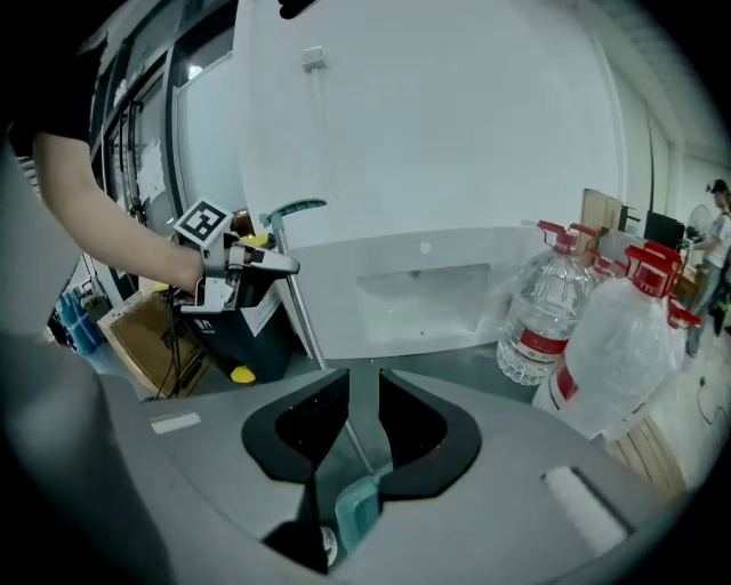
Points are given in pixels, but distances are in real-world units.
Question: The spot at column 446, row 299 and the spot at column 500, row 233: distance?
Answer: ~11.1 inches

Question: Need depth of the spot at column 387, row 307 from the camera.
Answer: ~24.3 inches

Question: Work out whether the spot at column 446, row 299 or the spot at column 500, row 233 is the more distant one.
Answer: The spot at column 446, row 299

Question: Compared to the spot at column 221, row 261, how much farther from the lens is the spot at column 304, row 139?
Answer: ~12.0 inches

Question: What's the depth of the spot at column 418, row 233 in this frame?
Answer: ~18.0 inches

